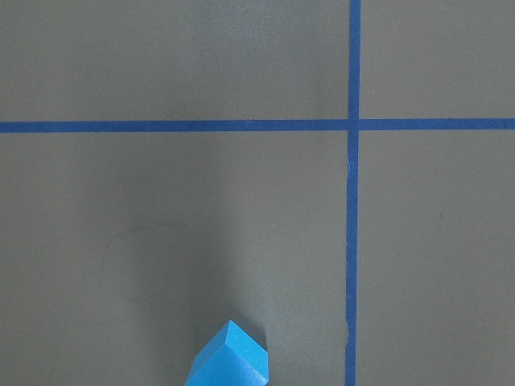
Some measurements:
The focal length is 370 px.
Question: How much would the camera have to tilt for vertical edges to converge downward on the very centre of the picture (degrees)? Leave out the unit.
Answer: 4

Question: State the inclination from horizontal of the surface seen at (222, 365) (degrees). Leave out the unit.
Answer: 8

